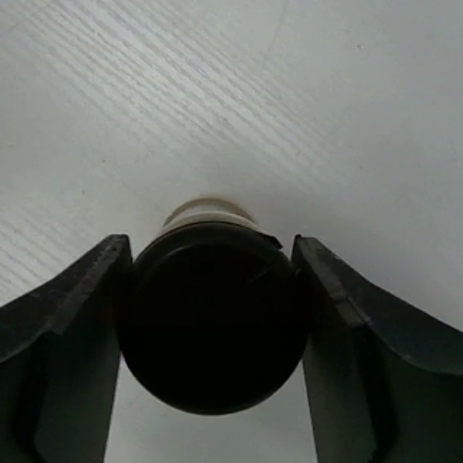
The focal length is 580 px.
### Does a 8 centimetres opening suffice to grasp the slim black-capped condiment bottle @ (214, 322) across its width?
Yes

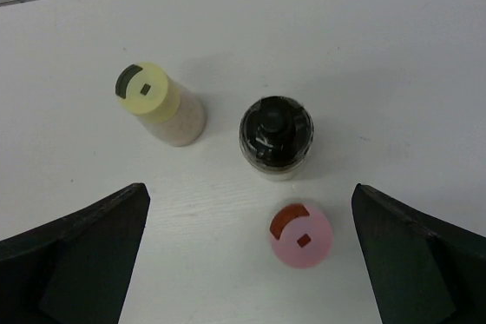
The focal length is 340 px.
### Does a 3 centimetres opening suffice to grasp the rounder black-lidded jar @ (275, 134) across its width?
No

